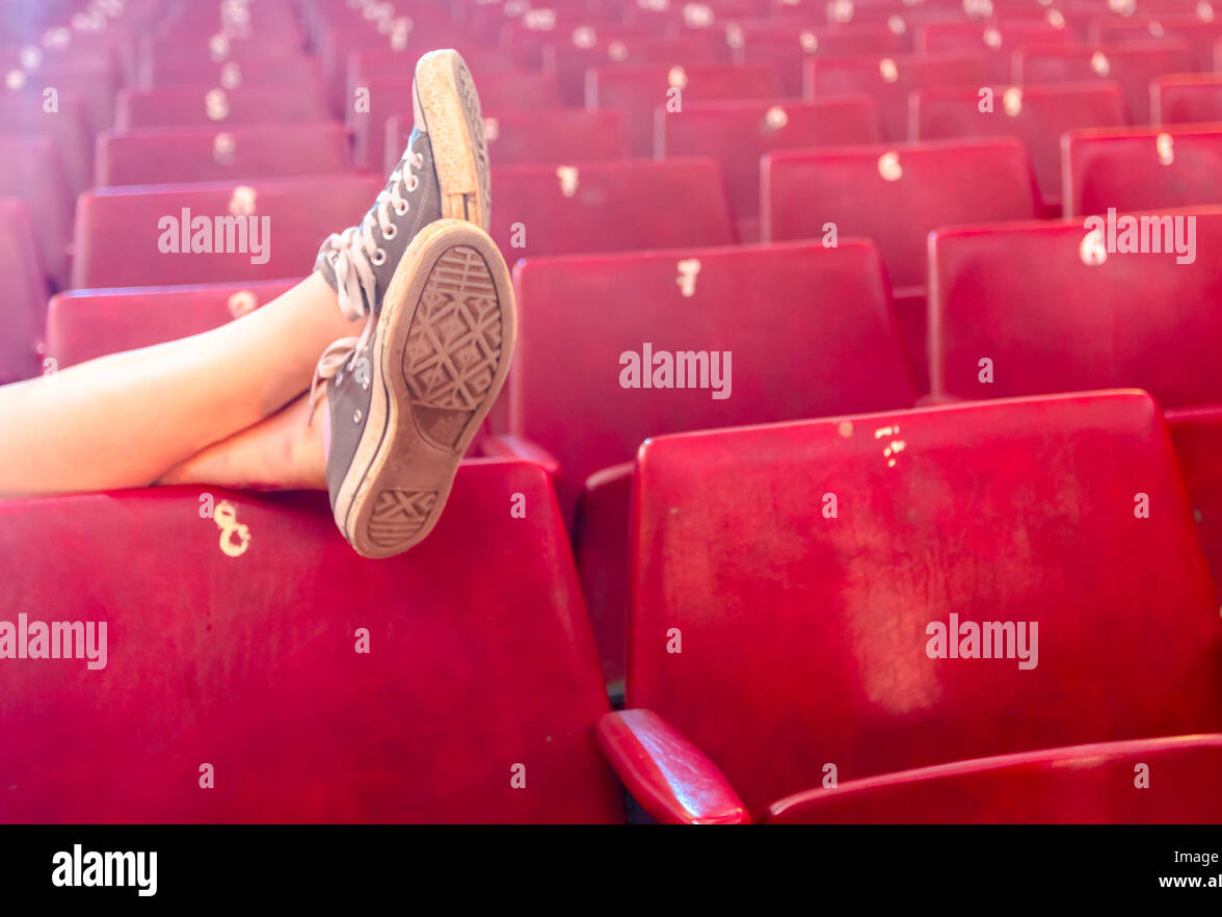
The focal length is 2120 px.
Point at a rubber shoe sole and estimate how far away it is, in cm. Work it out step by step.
Pixel: (428, 386)
Endpoints: (374, 556), (474, 229)
Apparent size = √((474 − 374)² + (556 − 229)²) = 342 px
Real size ≈ 25.0 cm
Depth = focal length × real size / apparent size = 2120 × 25.0 / 342 = 155.0 cm
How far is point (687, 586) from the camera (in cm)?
164.0
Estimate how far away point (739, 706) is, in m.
1.644
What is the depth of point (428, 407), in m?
1.572
